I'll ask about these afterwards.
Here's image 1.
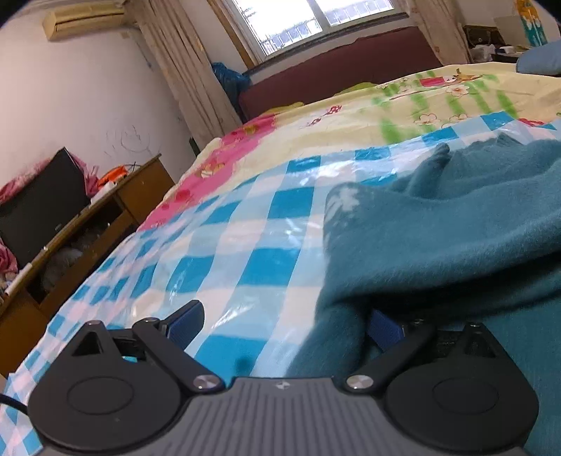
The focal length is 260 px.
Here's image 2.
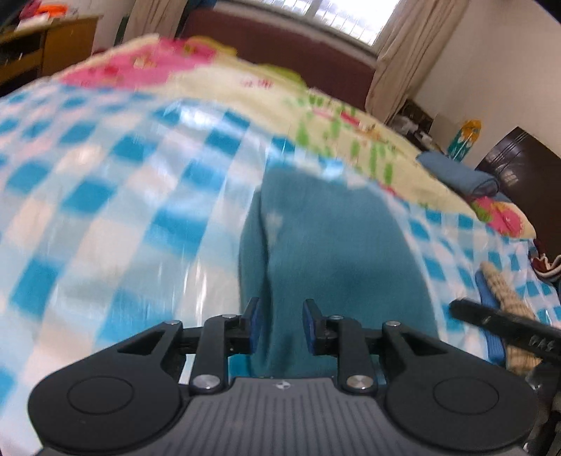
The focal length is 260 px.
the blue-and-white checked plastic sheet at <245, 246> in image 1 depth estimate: 11.7 in
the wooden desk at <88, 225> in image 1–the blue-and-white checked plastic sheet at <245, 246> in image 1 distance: 44.1 in
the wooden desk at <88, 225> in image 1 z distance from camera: 38.9 in
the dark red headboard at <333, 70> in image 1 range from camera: 61.8 in
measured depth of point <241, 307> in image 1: 8.7 in
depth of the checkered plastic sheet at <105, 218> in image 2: 8.5 in
